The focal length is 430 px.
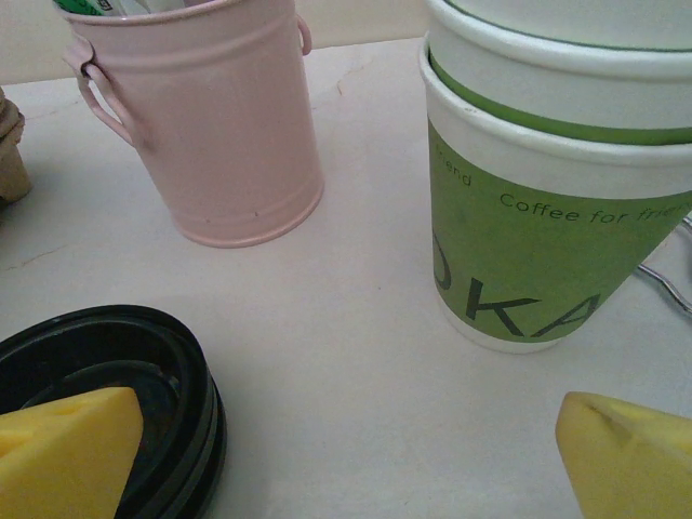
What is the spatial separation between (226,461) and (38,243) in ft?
0.582

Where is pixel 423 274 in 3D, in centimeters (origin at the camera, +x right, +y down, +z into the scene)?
(3.8, 0.7, 20.3)

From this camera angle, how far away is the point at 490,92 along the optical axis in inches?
3.55

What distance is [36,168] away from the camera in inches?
11.45

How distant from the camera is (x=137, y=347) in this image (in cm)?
15.6

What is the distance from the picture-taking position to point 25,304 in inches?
8.35

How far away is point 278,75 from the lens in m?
0.177

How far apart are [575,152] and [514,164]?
0.014 metres

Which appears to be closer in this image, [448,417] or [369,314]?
[448,417]

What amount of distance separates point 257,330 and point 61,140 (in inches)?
9.53

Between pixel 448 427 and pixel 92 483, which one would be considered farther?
pixel 448 427

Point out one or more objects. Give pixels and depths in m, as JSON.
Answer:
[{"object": "pink bucket", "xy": [207, 130], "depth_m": 0.171}, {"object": "takeout coffee cup", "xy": [541, 239], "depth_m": 0.112}]

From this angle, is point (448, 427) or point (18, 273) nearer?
point (448, 427)

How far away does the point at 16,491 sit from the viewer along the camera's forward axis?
0.061m

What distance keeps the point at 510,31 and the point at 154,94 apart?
5.14 inches

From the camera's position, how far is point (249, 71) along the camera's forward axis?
0.165 meters

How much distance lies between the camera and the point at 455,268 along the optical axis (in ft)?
0.489

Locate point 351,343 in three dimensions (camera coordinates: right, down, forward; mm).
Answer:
(3, 36, 183)
